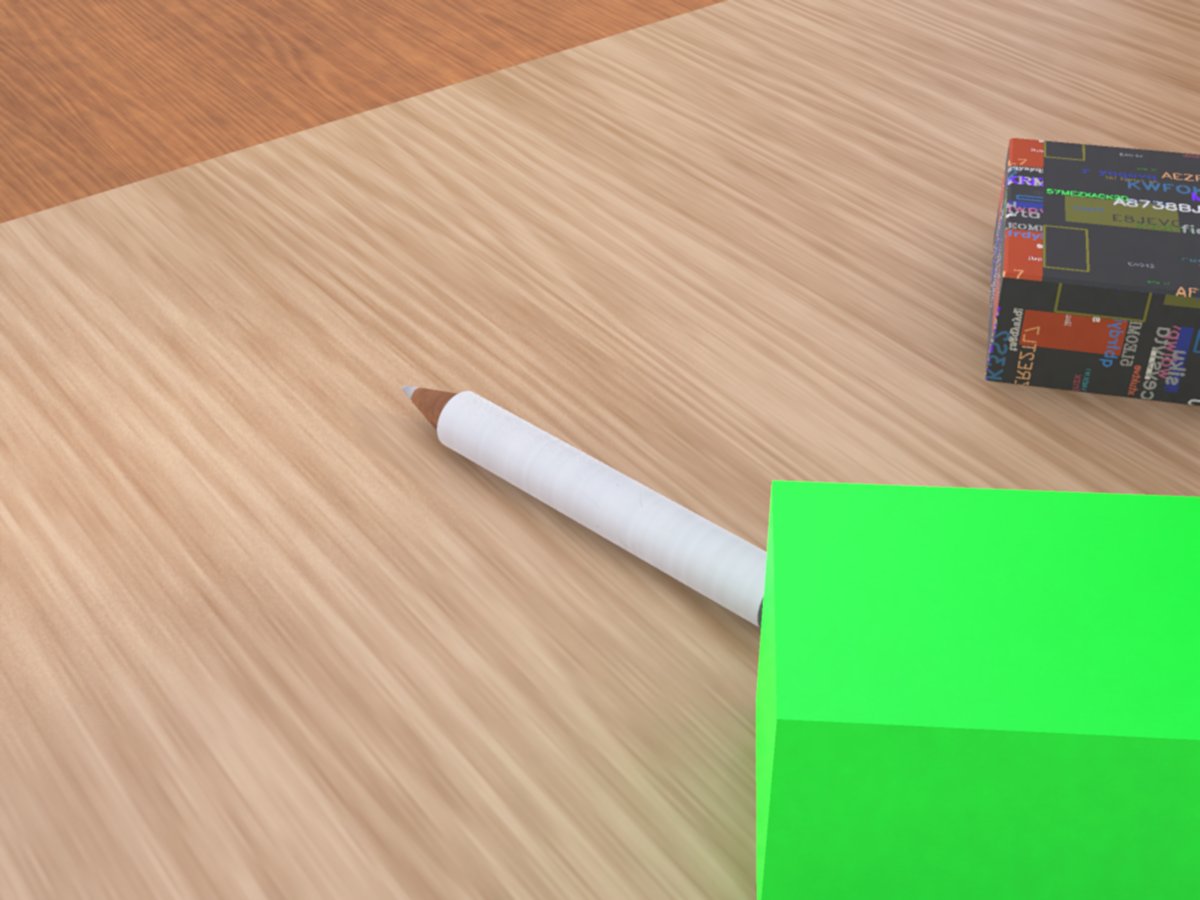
Prompt: I'd like the distance from the camera to the marker at (600,499). Report lengths in cm.
Response: 30.6

Prompt: delta depth the surface at (748,808) vs the surface at (983,874) in cm?
Response: 3.7

Prompt: In this picture, how far from the camera is the surface at (1022,390) in cm?
Response: 35.4

Prompt: closer to camera: the surface at (639,17) or the surface at (1140,509)?
Response: surface at (1140,509)

Prompt: Where along the depth axis is the surface at (762,672), counting from the camera in cm?
Response: 25.4

Prompt: Depth of the surface at (1079,302) from the viewer in cm?
Response: 33.8

Prompt: Estimate how far the surface at (762,672) lies from the marker at (600,499) in the physical scene. Report lengths in cm.
Response: 6.5

